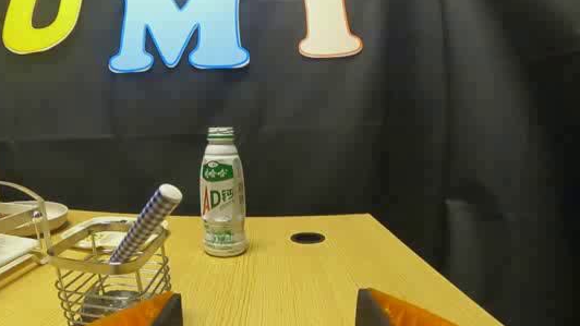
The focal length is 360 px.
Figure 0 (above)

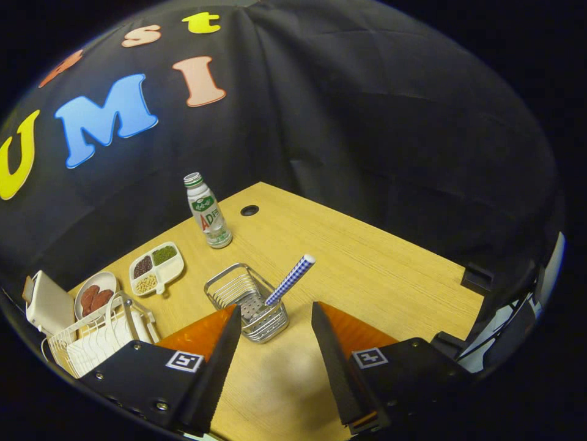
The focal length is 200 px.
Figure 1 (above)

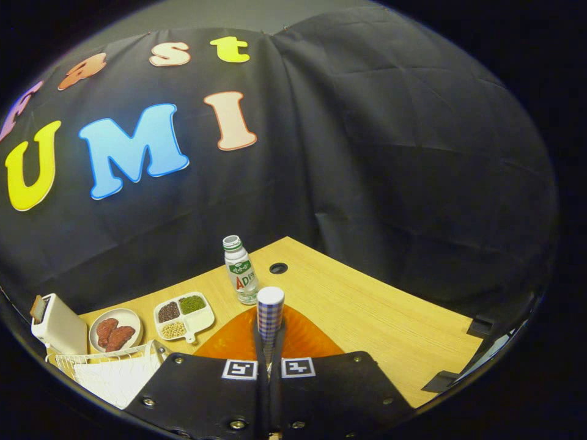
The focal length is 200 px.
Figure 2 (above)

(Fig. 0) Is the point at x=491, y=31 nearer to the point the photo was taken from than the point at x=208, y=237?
no
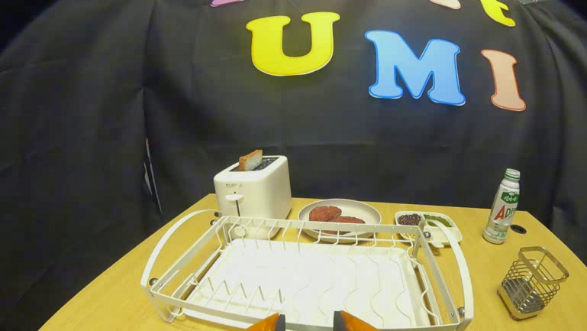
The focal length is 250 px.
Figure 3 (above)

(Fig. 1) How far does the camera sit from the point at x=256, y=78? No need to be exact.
694 mm
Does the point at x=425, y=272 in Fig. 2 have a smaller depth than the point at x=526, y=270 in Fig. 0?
no
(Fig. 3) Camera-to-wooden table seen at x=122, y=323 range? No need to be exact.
256 mm
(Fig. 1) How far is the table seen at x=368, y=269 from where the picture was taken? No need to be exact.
347 mm
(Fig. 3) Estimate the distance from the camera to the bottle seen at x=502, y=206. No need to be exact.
426 mm
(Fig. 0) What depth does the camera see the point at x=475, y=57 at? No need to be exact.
764 mm
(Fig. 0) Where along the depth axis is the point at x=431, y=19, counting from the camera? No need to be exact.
878 mm
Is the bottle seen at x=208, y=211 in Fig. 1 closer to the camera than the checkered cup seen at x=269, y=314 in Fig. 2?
no
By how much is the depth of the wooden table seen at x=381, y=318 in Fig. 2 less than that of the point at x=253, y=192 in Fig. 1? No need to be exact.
377 mm
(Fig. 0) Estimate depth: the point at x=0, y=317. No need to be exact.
225 mm
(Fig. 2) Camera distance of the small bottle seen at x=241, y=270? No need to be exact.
410 mm
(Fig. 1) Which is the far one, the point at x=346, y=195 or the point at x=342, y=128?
the point at x=346, y=195
